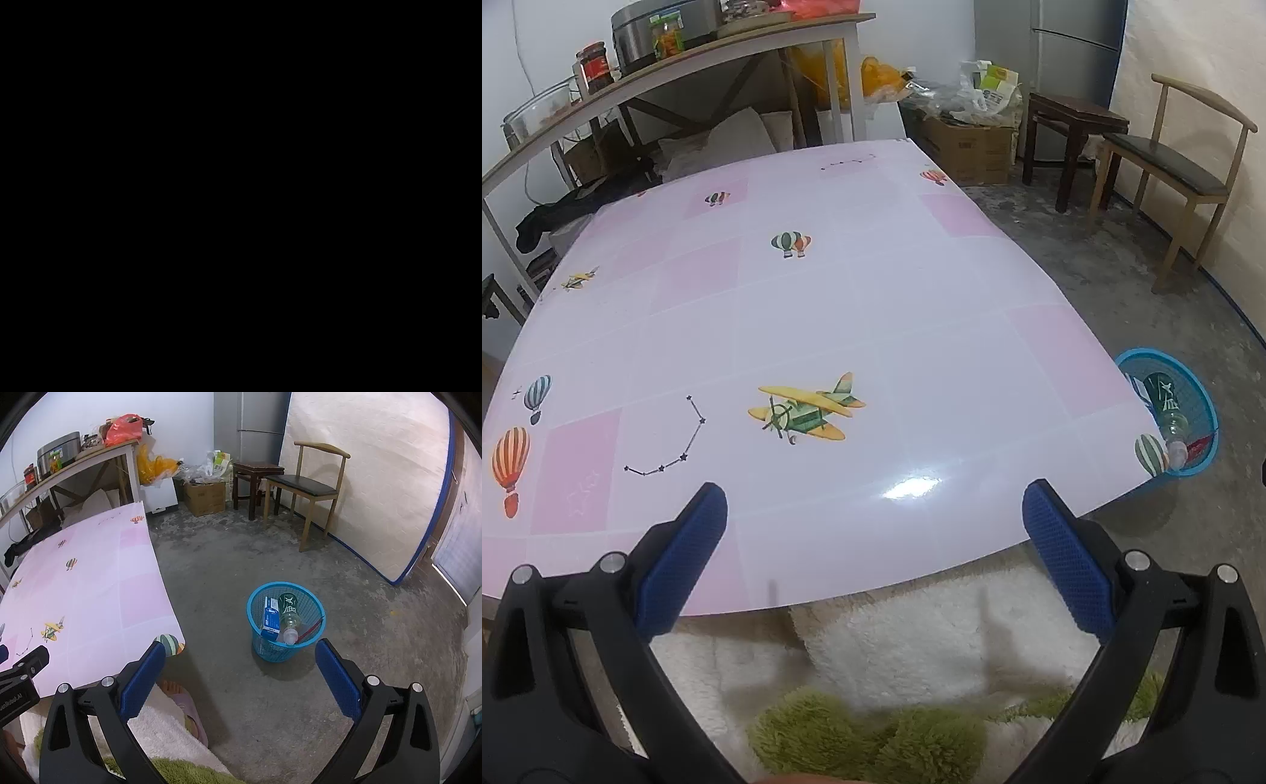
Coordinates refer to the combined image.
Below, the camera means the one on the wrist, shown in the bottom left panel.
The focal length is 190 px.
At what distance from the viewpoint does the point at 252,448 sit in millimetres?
1370

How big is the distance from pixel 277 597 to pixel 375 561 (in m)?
0.941

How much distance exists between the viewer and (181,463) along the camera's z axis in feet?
5.106

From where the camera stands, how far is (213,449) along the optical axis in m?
1.721

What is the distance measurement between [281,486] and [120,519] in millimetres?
936

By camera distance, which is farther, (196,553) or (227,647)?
(196,553)

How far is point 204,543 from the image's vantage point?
46.31 inches

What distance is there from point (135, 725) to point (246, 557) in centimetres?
101.4

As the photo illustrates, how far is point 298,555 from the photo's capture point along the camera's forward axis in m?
1.122

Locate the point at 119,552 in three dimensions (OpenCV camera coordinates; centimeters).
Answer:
(-23.6, -7.7, 30.7)

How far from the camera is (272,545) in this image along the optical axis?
1177 mm

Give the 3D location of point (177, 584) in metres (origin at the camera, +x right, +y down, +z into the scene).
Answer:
(-0.311, -0.038, 0.919)

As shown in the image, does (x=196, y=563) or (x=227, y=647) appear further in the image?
(x=196, y=563)

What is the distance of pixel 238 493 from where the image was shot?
1.602 metres

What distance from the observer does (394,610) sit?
821 millimetres

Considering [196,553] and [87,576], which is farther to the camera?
[196,553]

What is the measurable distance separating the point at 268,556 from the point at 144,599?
0.937m
